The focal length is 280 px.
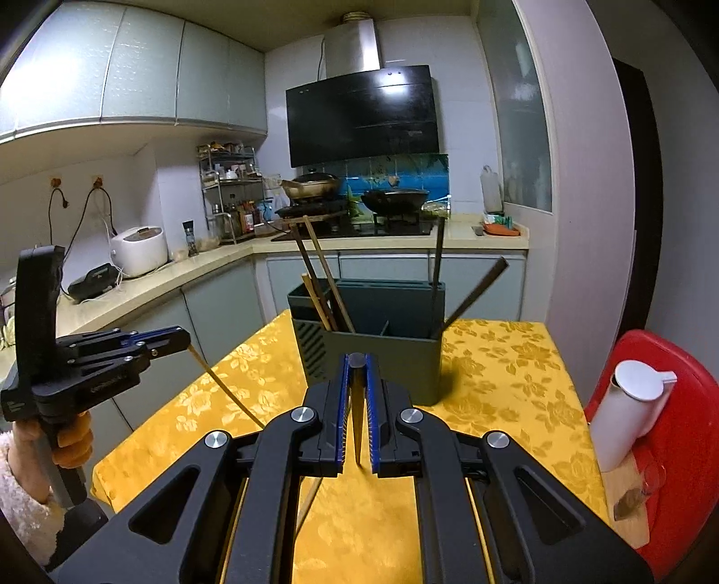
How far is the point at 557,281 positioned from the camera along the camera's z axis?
0.64m

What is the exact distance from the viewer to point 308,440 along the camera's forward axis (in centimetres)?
6.9

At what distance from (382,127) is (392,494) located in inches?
58.20

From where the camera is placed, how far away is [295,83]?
1.36m

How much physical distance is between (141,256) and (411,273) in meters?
1.14

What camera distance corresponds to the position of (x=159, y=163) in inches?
38.98

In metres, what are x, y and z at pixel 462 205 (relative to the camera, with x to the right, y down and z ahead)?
(0.581, -0.497, 1.398)

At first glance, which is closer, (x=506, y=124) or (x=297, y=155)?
(x=506, y=124)

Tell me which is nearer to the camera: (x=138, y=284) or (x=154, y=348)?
(x=154, y=348)

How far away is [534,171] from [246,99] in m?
1.59

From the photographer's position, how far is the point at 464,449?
0.214 ft

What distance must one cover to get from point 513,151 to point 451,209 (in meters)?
0.51

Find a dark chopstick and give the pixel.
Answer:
(357,418)

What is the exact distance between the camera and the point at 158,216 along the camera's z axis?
1070 millimetres

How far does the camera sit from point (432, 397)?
35.7 centimetres

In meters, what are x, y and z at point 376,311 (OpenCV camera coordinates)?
(0.027, 0.024, 0.381)

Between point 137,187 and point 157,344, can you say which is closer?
point 157,344

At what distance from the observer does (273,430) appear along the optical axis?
6.7 centimetres
